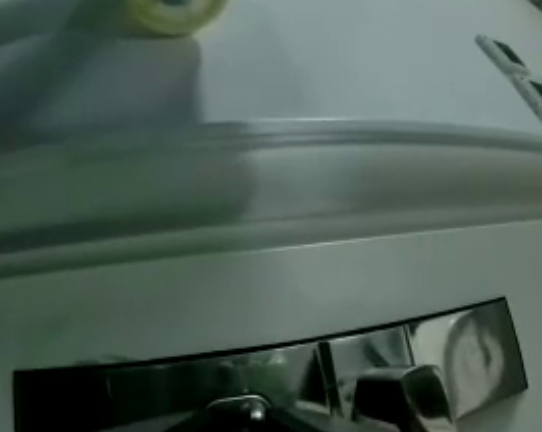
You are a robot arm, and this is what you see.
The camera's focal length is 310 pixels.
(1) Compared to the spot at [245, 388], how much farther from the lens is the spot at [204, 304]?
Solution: The spot at [204, 304] is farther by 28 millimeters.
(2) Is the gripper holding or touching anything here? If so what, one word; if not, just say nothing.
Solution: Nothing
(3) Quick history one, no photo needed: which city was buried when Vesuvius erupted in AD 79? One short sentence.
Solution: Pompeii was buried by the eruption, along with nearby Herculaneum.
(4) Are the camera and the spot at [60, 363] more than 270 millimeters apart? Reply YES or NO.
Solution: NO
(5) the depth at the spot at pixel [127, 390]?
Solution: 127 millimeters or so.
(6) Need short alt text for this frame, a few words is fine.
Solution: Pale surface with shiny dark strip
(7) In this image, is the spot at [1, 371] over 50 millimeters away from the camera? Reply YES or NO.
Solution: YES
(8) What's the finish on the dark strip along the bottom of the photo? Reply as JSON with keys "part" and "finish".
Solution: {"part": "dark strip", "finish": "glossy, reflective"}
